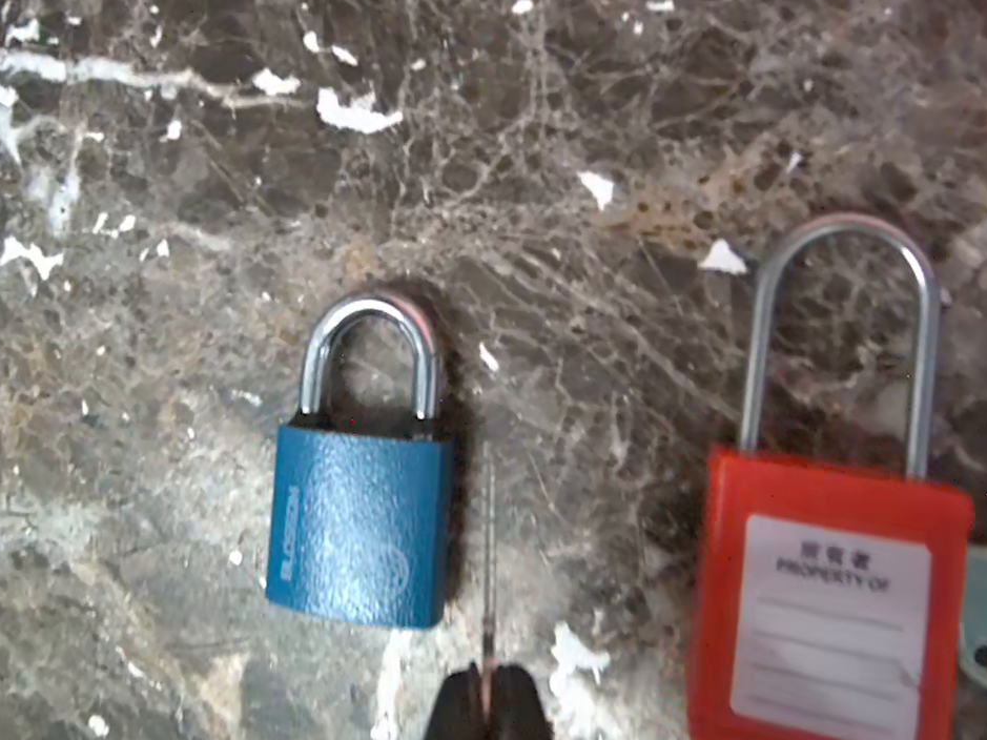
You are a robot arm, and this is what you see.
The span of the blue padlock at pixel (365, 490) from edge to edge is 0.037 m.
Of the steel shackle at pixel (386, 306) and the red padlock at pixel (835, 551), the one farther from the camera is the steel shackle.
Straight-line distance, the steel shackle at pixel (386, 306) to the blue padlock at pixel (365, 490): 0.035 m.
